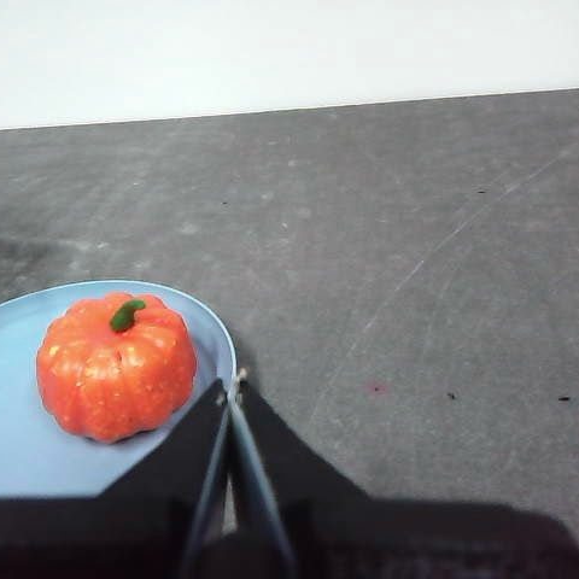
distance camera to the pumpkin seen at (x=116, y=368) (m)	0.256
width (the pumpkin seen at (x=116, y=368)) (m)	0.078
